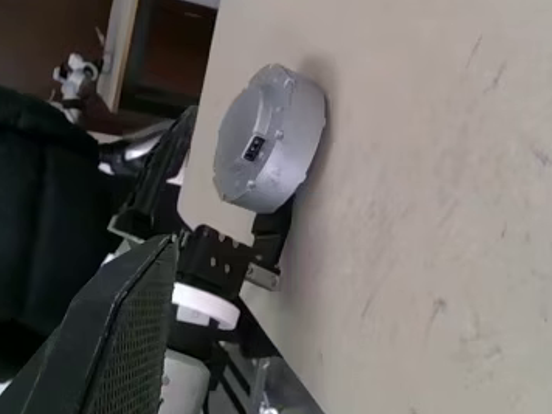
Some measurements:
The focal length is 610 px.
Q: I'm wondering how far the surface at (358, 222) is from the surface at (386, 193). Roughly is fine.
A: 1 inch.
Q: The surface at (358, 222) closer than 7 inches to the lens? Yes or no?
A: No.
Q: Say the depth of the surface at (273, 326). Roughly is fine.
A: 15 inches.
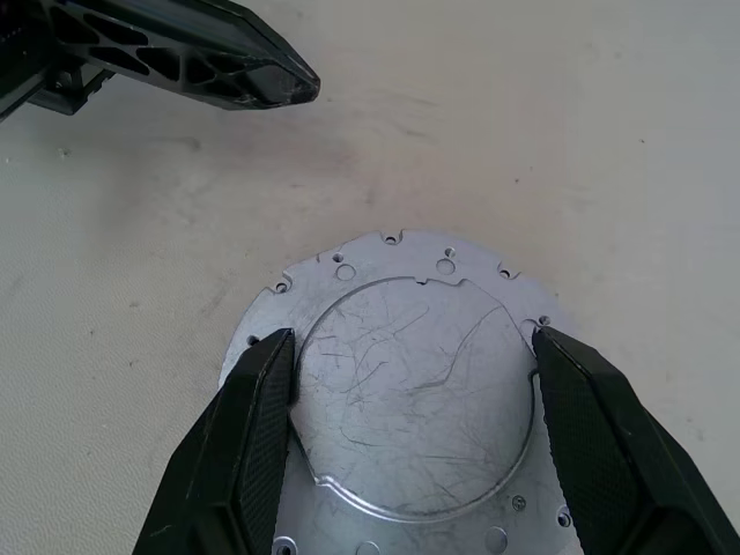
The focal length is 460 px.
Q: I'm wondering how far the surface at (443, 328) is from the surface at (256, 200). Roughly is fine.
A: 4 inches.
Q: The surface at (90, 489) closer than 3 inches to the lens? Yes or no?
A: No.
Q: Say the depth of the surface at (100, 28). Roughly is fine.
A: 5 inches.
